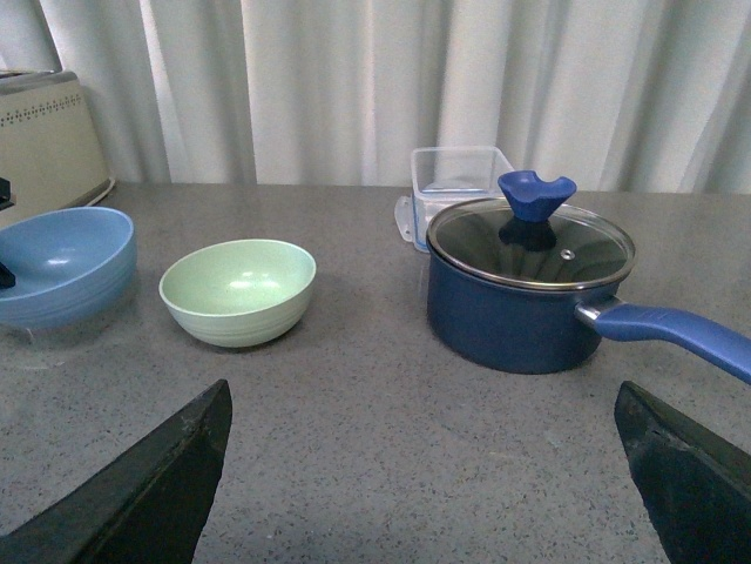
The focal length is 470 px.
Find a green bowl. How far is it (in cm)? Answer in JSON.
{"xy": [236, 293], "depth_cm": 46.6}
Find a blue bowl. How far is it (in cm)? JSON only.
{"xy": [72, 257], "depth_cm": 45.4}
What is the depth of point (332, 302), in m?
0.471
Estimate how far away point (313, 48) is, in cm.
69.3
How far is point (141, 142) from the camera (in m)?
0.774
